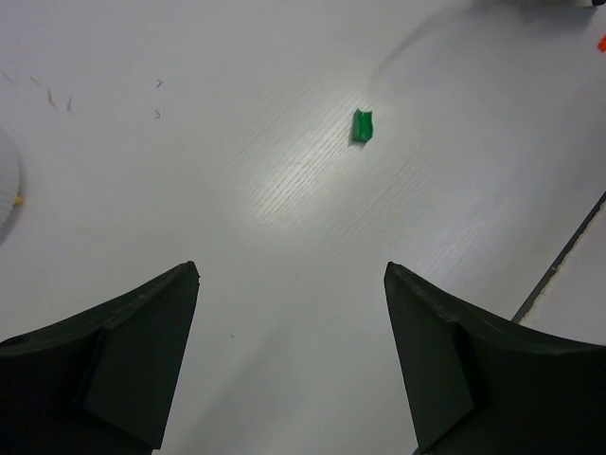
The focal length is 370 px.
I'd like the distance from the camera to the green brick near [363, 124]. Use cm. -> 37.3 cm
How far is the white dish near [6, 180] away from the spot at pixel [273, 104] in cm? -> 23.5 cm
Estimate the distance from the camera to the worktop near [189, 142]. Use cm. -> 35.4 cm
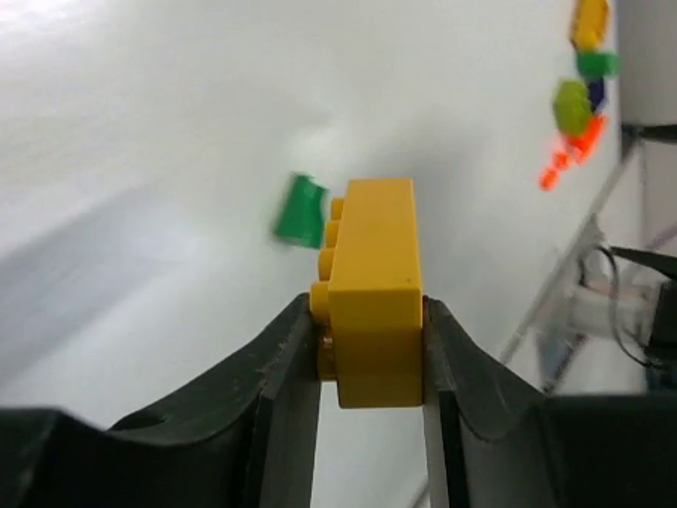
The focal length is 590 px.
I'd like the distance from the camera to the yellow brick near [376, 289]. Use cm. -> 12.0 cm
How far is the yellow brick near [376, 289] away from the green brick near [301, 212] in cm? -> 16.4 cm
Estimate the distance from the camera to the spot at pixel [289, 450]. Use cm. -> 9.7 cm
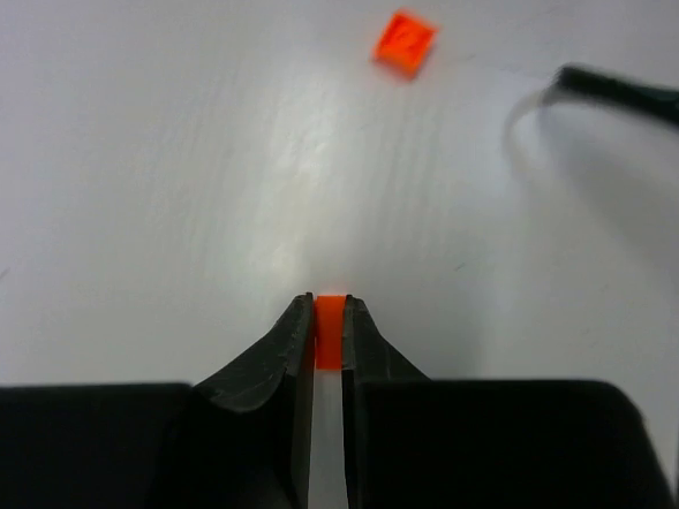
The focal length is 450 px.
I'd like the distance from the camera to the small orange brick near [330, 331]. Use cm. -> 14.5 cm
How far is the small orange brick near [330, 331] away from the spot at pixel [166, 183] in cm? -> 7.4 cm
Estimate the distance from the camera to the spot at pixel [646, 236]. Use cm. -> 15.4 cm
